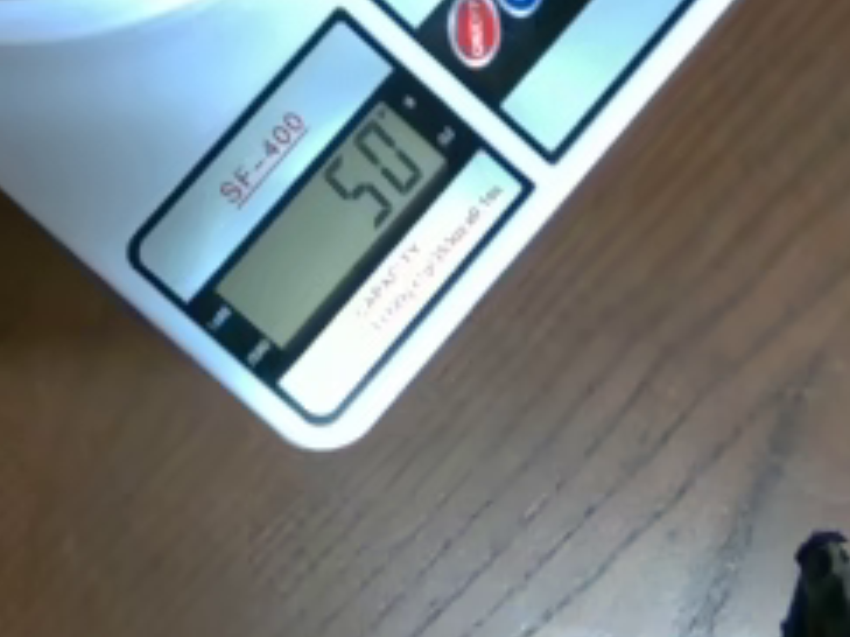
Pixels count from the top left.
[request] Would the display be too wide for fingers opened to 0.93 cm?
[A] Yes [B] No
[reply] [A]
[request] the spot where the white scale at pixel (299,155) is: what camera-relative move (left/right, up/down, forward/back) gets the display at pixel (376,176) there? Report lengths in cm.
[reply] Left: 1.6 cm; up: 0.4 cm; back: 0.2 cm.
